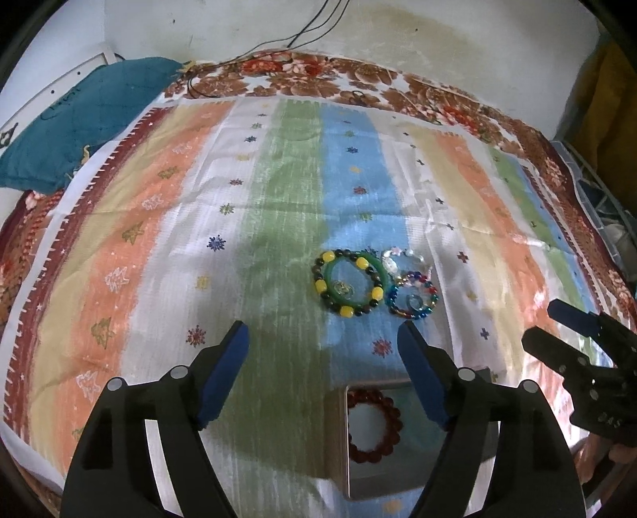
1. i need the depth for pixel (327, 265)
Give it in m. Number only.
0.278
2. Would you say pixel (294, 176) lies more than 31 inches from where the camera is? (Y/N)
N.
